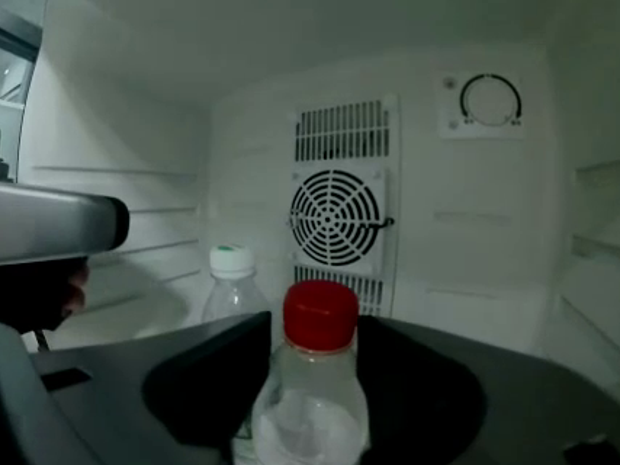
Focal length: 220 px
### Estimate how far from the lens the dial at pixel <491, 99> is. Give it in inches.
4.9

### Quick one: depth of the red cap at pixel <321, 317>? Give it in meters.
0.074

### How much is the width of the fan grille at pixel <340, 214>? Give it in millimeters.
79

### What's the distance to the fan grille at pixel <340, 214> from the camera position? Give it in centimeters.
17.2

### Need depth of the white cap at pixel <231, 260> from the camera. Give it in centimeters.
13.7

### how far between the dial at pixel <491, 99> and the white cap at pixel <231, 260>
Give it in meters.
0.216

